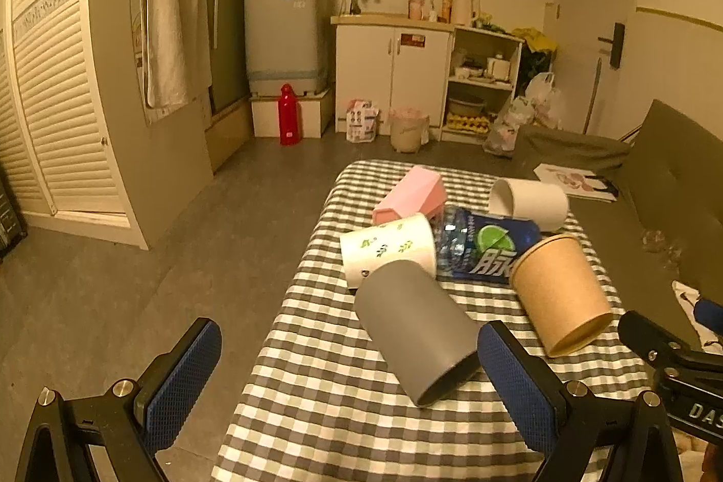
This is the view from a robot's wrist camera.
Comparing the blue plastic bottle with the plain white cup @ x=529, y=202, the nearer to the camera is the blue plastic bottle.
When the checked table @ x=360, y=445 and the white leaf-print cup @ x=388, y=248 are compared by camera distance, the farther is the white leaf-print cup.
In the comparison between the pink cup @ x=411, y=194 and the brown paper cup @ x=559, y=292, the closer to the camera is the brown paper cup.
